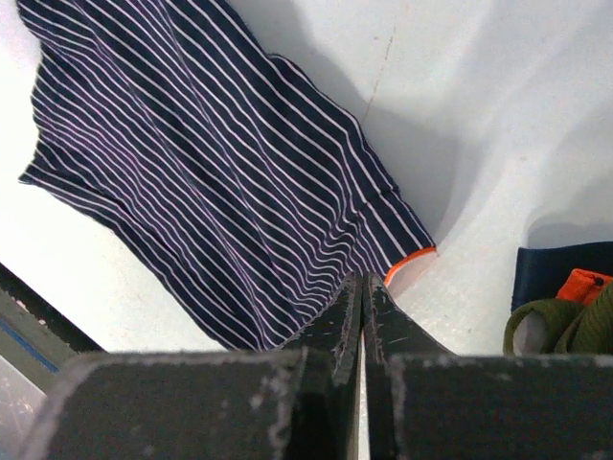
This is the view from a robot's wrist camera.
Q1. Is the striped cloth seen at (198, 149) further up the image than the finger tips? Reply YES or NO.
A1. YES.

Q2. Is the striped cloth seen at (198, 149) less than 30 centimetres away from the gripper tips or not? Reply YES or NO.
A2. YES.

